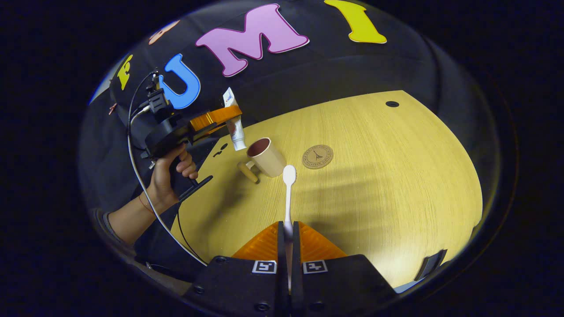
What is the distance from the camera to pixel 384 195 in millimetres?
221

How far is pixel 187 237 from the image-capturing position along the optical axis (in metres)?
0.39

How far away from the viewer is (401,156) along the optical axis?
250 mm

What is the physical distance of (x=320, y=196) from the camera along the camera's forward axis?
0.30 m

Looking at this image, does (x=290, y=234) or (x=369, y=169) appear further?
(x=369, y=169)

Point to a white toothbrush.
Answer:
(289, 193)

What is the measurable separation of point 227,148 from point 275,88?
416 millimetres

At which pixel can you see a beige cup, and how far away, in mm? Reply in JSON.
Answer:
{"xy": [266, 156], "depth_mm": 358}

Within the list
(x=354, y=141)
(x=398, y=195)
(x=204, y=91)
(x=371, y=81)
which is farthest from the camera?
(x=204, y=91)

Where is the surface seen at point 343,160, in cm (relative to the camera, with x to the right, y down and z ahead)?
(15.5, -0.8, 33.5)

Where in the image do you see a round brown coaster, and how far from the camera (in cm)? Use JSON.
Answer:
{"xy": [317, 156], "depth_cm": 38.5}

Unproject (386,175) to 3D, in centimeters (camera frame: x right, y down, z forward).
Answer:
(22.5, 3.0, 24.6)

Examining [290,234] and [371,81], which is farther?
[371,81]

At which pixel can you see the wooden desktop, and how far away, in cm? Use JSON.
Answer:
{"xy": [374, 189], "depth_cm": 24.1}

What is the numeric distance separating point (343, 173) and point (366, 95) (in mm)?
464

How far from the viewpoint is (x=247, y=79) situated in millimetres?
473

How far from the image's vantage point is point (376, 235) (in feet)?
0.58

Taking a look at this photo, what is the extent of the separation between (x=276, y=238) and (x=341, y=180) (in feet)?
0.79

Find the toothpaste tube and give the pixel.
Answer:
(235, 127)

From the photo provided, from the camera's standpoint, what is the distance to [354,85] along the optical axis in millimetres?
460

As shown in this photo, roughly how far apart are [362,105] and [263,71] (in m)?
0.41

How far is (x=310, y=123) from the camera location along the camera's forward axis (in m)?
0.53
